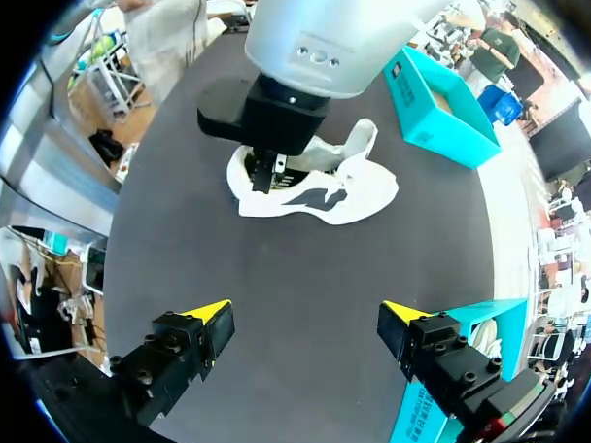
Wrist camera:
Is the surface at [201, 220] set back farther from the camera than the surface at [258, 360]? Yep.
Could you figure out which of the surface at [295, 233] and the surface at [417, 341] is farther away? Between the surface at [417, 341] and the surface at [295, 233], the one that lies farther from the camera is the surface at [295, 233].
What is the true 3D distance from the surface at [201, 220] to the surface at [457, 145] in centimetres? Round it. The surface at [201, 220] and the surface at [457, 145] sit about 62 cm from each other.
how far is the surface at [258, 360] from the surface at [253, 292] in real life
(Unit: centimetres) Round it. The Euclidean distance from the surface at [253, 292] to the surface at [258, 360] measures 12 cm.
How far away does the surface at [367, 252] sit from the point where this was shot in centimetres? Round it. The estimated depth of the surface at [367, 252] from the camera is 35 cm.
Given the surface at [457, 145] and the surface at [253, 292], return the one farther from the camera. Of the surface at [457, 145] and the surface at [253, 292], the camera is farther from the surface at [457, 145].
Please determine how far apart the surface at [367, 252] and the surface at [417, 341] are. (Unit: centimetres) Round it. From the surface at [367, 252] to the surface at [417, 341] it is 29 cm.
